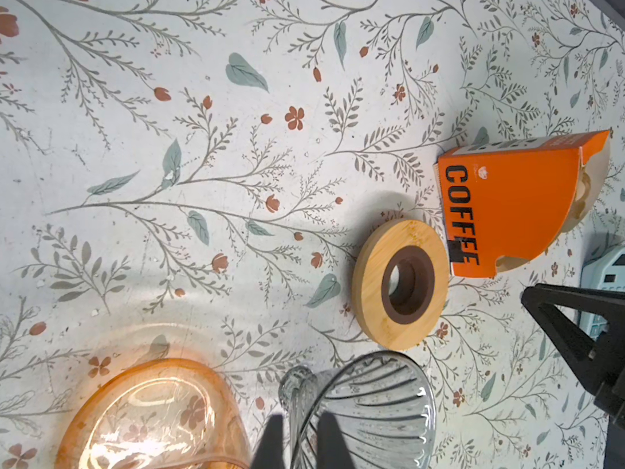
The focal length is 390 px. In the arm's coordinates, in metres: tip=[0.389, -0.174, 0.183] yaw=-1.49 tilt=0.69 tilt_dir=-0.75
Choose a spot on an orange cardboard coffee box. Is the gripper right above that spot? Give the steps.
Orange cardboard coffee box: at (519, 190)
Going straight down, the gripper lands at: (154, 299)
Offset right in the image: about 0.262 m
Offset up in the image: about 0.064 m
Image right, in the arm's axes = (cos(yaw), sin(yaw)) = (cos(-1.49), sin(-1.49)) = (0.081, -0.997)
Image up, in the arm's axes = (-sin(yaw), cos(yaw)) = (0.997, 0.081)
Move = offset right * image right + offset up * image up = 0.262 * (0.081, -0.997) + 0.064 * (0.997, 0.081) = (0.085, -0.256) m
New position = tip + move = (0.389, -0.174) + (0.085, -0.256) = (0.474, -0.430) m
Distance to move = sqrt(0.085^2 + (-0.256)^2) = 0.270 m
Lined up (within 0.02 m)? 0.270 >= 0.02, so no
